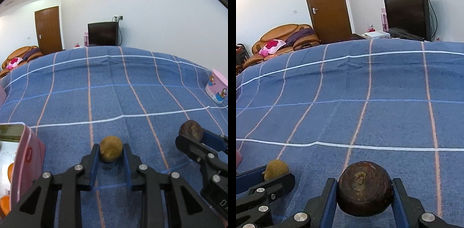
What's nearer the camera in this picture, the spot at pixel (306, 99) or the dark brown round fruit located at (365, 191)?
That would be the dark brown round fruit located at (365, 191).
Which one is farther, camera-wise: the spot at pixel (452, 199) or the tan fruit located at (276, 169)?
That would be the tan fruit located at (276, 169).
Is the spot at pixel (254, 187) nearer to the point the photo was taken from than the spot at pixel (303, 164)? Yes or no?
yes
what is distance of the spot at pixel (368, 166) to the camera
Roughly 11.0 centimeters.
